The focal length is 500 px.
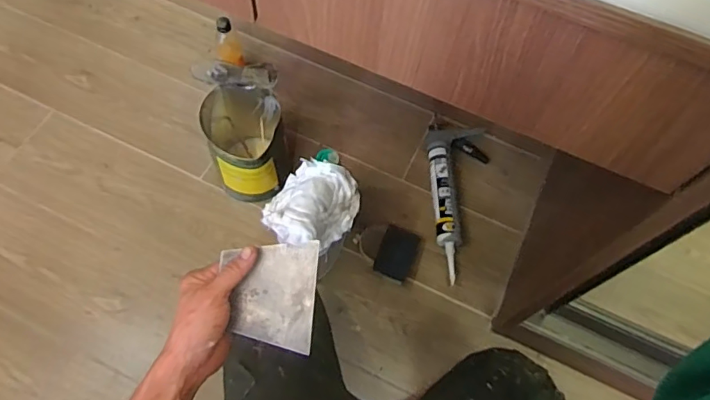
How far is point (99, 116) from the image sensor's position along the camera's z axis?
113.7 cm

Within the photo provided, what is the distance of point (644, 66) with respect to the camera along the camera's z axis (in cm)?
37.8

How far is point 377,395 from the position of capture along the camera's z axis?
0.891 metres

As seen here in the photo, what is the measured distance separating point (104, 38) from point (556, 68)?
1.265 m

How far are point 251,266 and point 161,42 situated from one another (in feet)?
3.305

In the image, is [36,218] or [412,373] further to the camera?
[36,218]

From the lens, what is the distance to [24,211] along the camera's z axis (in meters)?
1.013

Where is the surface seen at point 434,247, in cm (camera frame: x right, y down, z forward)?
(15.9, 9.4, 101.1)

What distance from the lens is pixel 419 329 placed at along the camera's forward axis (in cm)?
94.6

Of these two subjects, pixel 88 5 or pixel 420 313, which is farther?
pixel 88 5

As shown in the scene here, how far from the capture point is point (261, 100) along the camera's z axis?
40.26 inches

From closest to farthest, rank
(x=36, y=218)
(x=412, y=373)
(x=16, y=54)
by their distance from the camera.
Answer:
(x=412, y=373)
(x=36, y=218)
(x=16, y=54)

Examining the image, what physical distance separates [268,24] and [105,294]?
0.655 metres

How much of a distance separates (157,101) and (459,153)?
70.9 cm

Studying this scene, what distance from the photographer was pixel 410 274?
992mm

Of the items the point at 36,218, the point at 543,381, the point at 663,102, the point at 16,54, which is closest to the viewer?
the point at 663,102

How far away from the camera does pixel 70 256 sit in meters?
0.965

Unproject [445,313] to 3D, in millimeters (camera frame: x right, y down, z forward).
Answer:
(171, 215, 960)

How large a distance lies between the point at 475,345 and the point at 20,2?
1.356 m

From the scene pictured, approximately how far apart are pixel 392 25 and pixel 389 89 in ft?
2.422

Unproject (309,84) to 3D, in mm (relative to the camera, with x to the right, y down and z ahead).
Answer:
(-107, -270, 1178)

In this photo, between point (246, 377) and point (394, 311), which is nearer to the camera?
point (246, 377)

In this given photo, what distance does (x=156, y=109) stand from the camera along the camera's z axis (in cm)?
118.2
